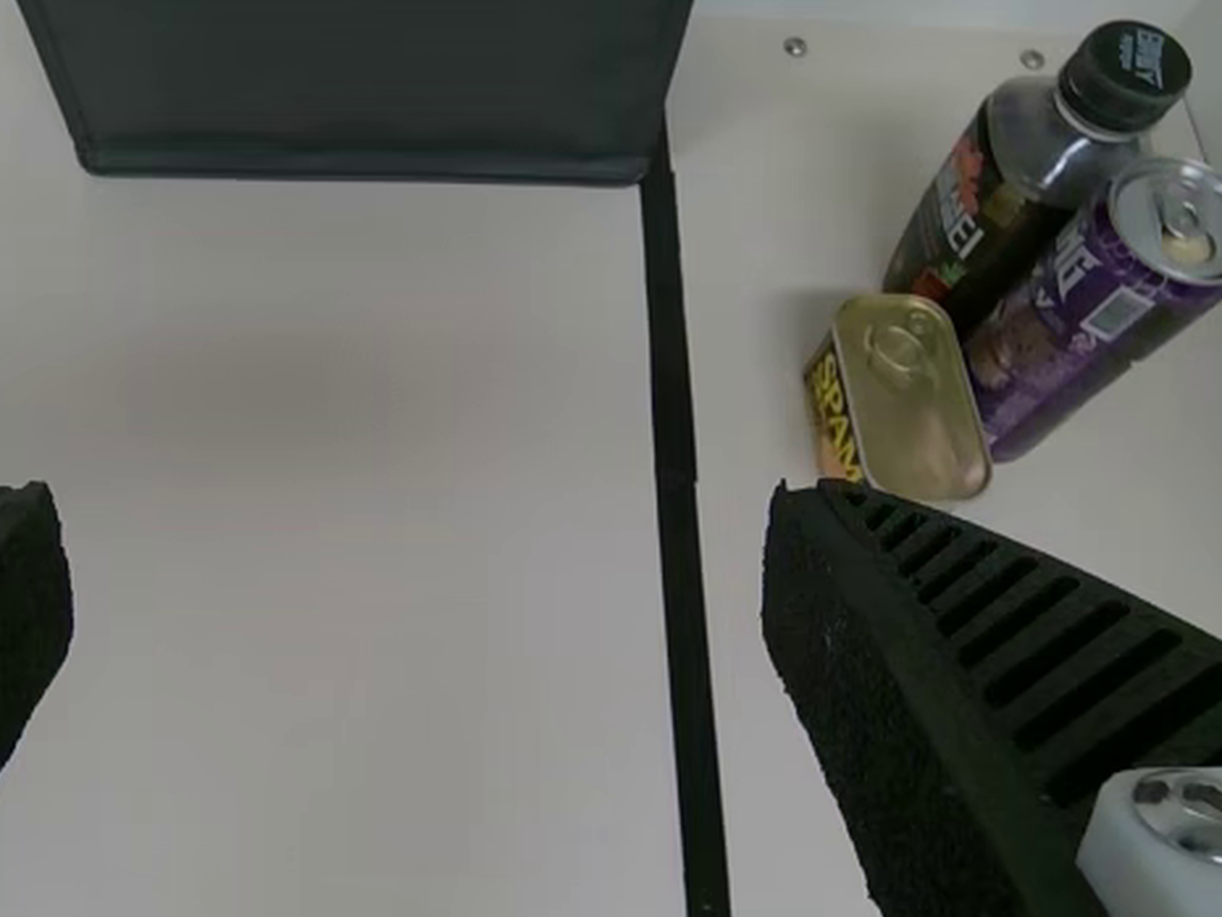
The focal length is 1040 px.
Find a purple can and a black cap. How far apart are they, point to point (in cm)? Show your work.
Purple can: pixel (1168, 237), depth ~ 35.6 cm
Black cap: pixel (1123, 80), depth ~ 36.7 cm
Difference across the image ~ 6.0 cm
Depth difference = 36.7 - 35.6 = 1.1 cm
Straight-line distance = sqrt(difference across the image**2 + depth difference**2) = sqrt(6.0**2 + 1.1**2) = 6.1 cm
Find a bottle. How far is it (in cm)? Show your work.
Pixel: (1047, 137)
Edge pixels: (903, 291), (1160, 29)
Span in pixels = sqrt((1160 - 903)**2 + (291 - 29)**2) = 367 px
True span ~ 14.6 cm
Depth = focal length * true span / span in pixels = 1040 * 14.6 / 367 = 41.4 cm
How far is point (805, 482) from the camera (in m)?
0.474
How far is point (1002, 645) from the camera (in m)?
0.084
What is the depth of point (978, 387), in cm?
44.7
